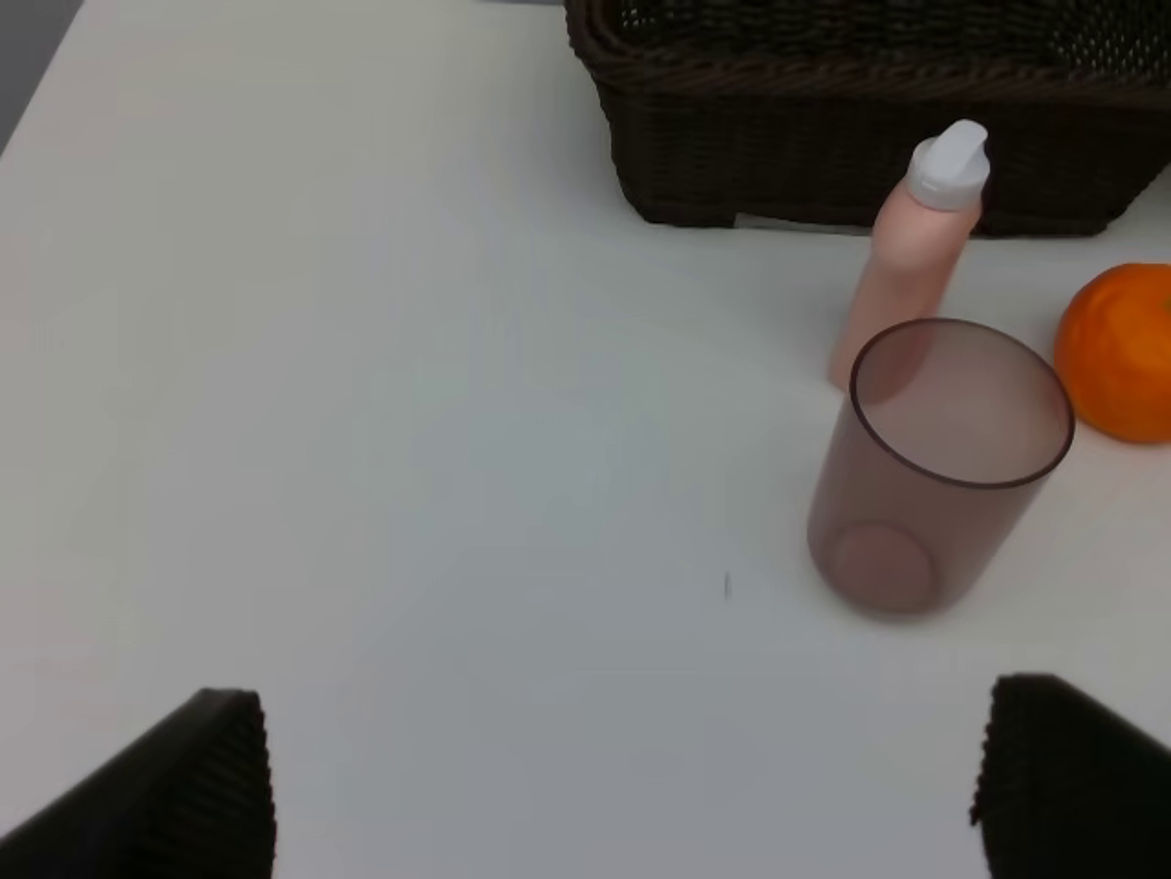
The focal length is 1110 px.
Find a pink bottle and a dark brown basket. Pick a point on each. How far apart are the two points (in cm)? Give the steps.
Pink bottle: pixel (915, 246), depth ~ 40.7 cm
Dark brown basket: pixel (824, 174), depth ~ 49.2 cm
Offset across the image ~ 4.9 cm
Depth offset = 49.2 - 40.7 = 8.5 cm
Distance = sqrt(offset across the image**2 + depth offset**2) = sqrt(4.9**2 + 8.5**2) = 9.8 cm
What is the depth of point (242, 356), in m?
0.468
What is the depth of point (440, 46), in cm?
59.7
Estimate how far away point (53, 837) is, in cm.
8.9
